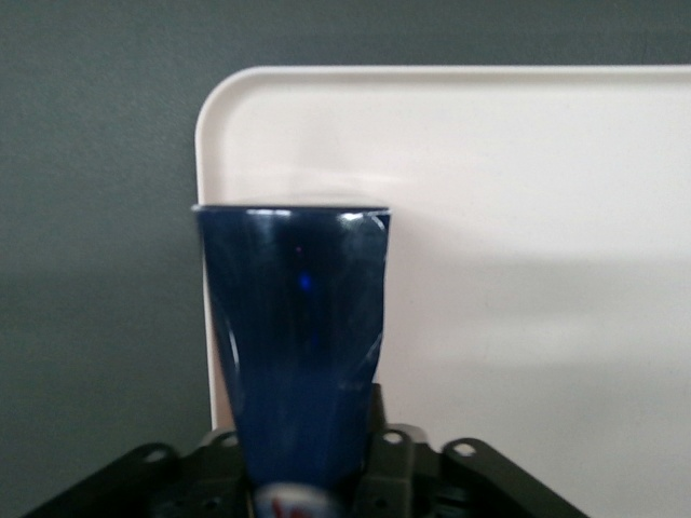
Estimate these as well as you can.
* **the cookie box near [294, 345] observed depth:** 4 inches
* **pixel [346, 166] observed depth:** 7 inches
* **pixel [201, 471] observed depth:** 4 inches
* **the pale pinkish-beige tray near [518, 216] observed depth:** 7 inches
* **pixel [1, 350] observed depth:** 8 inches
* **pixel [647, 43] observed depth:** 7 inches
